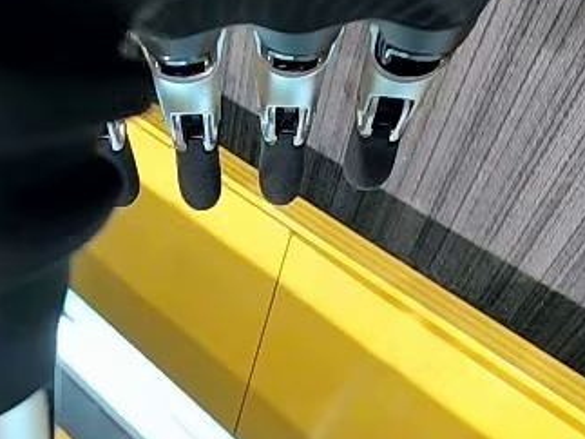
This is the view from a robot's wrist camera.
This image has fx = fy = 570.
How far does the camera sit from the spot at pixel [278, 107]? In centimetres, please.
It's roughly 16.9 centimetres from the lens.

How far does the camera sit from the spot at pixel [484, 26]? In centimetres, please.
It's roughly 65.3 centimetres from the lens.

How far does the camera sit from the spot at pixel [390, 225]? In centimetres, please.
It's roughly 80.7 centimetres from the lens.

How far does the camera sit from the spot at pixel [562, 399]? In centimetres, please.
It's roughly 50.5 centimetres from the lens.

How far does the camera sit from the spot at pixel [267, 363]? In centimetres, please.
It's roughly 76.8 centimetres from the lens.

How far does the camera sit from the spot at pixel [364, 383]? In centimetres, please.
It's roughly 65.6 centimetres from the lens.

